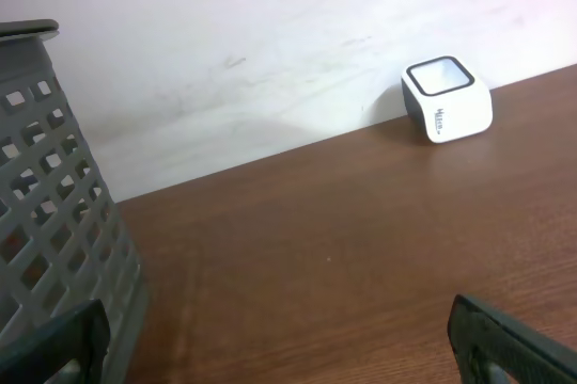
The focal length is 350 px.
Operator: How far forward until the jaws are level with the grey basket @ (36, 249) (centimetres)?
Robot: 11.6 cm
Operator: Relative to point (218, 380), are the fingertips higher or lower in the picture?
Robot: higher
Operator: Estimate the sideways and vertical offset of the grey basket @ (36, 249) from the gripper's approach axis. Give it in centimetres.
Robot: left by 16.0 cm, down by 6.1 cm
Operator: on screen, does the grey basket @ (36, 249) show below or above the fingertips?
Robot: above
